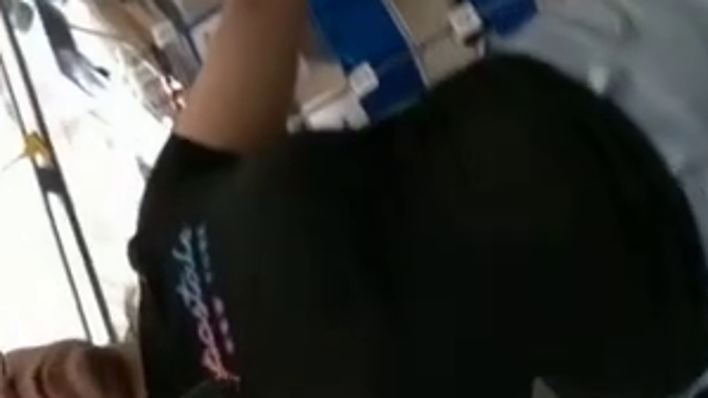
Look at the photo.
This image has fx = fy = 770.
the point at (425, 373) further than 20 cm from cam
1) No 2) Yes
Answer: 2
